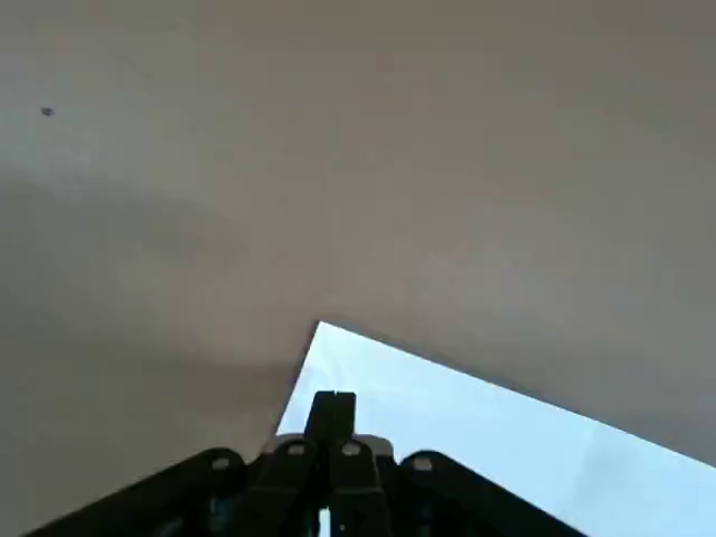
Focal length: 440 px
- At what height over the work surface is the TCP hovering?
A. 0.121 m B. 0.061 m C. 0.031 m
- C.
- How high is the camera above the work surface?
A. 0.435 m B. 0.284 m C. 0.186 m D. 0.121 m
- C.
